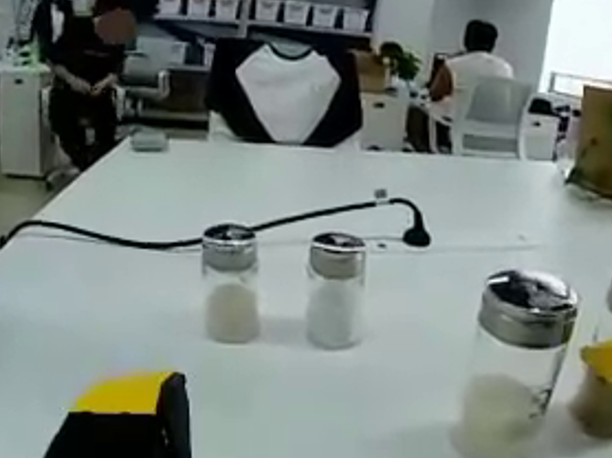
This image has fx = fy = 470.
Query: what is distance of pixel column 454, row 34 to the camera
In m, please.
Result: 4.763
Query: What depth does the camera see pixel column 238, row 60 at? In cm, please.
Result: 122.9
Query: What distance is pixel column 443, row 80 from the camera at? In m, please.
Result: 2.675
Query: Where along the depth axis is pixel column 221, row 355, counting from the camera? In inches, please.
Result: 14.1
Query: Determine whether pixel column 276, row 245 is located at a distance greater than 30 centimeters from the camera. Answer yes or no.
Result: Yes.
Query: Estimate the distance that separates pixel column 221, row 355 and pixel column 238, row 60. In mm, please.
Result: 1040
